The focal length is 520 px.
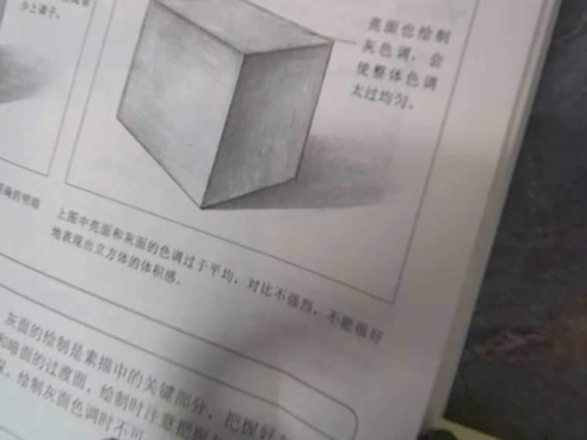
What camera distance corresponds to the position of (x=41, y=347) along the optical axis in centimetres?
12.9

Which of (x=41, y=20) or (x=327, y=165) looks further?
(x=41, y=20)

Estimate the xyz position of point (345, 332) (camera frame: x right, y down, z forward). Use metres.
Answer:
(0.011, 0.021, 0.110)

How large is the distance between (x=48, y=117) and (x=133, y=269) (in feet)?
0.143

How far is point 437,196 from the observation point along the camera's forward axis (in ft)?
0.345

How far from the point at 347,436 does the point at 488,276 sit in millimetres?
43

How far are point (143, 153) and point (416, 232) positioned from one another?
6.4cm

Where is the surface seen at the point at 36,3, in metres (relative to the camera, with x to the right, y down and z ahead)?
(-0.068, -0.054, 0.130)

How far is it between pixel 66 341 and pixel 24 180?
40 millimetres

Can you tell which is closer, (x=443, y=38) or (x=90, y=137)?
(x=443, y=38)

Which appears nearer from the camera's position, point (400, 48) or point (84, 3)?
point (400, 48)

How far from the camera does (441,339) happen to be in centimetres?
10.6

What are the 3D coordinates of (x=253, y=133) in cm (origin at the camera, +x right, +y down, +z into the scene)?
(-0.9, -1.8, 11.3)

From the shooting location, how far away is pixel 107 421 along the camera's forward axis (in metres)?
0.125

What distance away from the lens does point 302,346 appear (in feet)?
0.370

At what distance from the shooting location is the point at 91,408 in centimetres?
12.6

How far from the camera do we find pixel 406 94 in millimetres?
105

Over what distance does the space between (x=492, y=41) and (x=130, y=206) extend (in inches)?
3.40

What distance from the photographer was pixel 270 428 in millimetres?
115

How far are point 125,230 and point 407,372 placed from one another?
70mm

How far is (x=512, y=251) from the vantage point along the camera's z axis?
109 mm
